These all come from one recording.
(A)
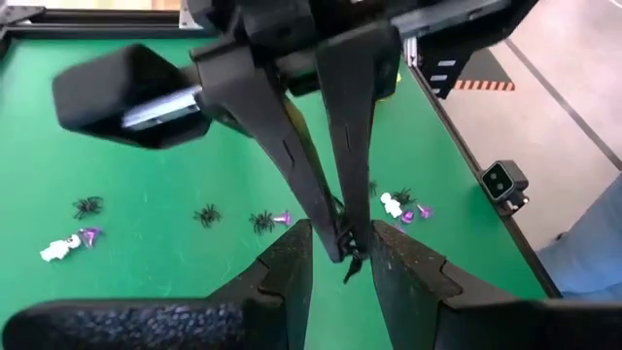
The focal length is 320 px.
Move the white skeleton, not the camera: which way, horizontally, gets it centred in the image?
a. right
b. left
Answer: a.
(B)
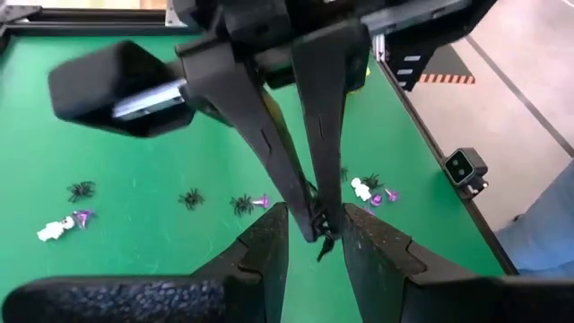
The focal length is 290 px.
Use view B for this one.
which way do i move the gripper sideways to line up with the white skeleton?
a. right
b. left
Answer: b.
